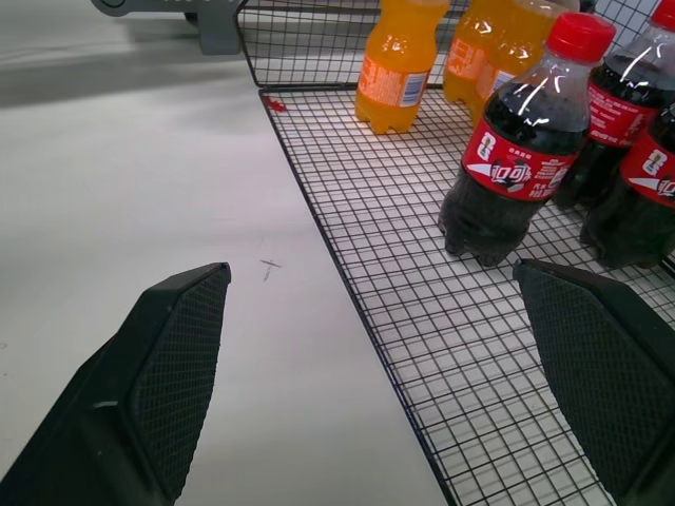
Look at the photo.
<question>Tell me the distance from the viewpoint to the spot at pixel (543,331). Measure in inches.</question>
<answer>around 3.5 inches</answer>
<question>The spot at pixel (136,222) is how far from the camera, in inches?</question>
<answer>around 10.7 inches</answer>
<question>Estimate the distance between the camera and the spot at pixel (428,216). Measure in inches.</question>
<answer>around 12.9 inches</answer>
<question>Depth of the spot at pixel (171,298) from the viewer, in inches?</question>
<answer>around 2.9 inches</answer>
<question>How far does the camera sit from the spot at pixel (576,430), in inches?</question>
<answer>around 3.1 inches</answer>
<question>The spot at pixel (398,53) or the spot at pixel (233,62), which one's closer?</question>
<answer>the spot at pixel (398,53)</answer>
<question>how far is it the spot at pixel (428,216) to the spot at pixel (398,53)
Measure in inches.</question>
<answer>around 5.5 inches</answer>
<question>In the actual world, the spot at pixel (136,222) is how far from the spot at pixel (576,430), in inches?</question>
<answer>around 10.5 inches</answer>
